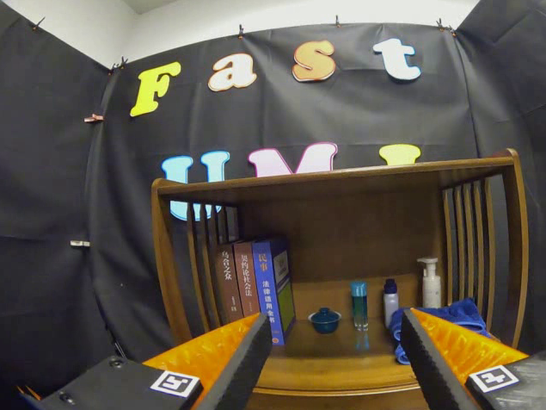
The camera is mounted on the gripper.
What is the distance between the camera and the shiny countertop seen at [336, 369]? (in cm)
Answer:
approx. 41.4 centimeters
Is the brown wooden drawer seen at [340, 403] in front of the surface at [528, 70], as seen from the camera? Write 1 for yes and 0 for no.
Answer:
1
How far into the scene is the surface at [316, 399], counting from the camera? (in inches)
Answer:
approx. 13.0 inches
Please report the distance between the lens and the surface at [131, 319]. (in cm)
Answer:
approx. 113.7 centimeters
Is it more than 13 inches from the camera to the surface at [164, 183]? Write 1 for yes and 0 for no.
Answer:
1
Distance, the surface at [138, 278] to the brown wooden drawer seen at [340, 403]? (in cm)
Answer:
approx. 108.5 centimeters
